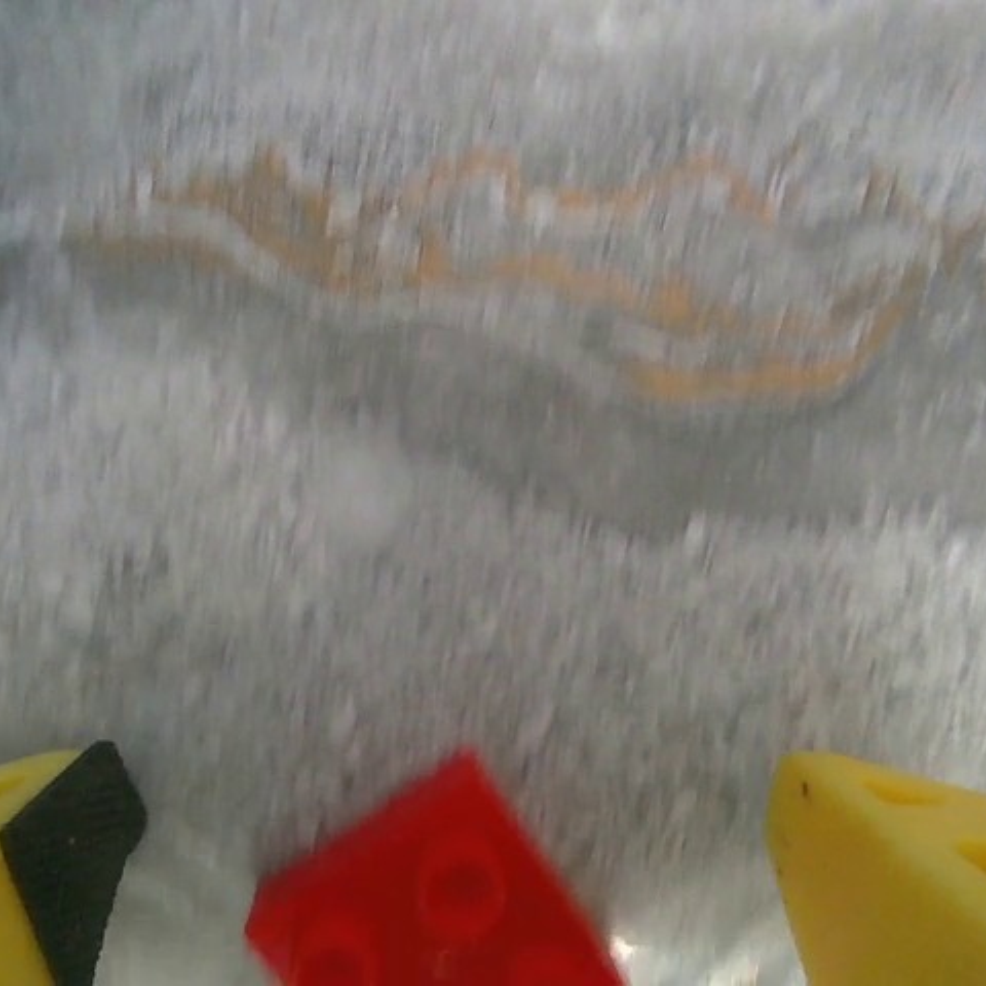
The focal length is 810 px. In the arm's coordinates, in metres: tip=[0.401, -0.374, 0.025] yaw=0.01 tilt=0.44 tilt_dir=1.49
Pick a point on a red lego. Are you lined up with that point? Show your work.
Red lego: at (434, 892)
Where the gripper would land: (440, 797)
Gap right in the picture ~ -0.001 m
Gap up in the picture ~ -0.007 m
Picture right, in the arm's axes = (cos(yaw), sin(yaw)) = (cos(0.01), sin(0.01)) = (1.000, 0.010)
Picture up, in the arm's axes = (-sin(yaw), cos(yaw)) = (-0.010, 1.000)
Move = gap right * picture right + gap up * picture up = -0.001 * (1.000, 0.010) + (-0.007) * (-0.010, 1.000) = (-0.001, -0.007) m
Goal = tip + move = (0.401, -0.374) + (-0.001, -0.007) = (0.400, -0.381) m
Distance to move = sqrt((-0.001)**2 + (-0.007)**2) = 0.007 m
Lined up (within 0.02 m)? 0.007 < 0.02, so yes
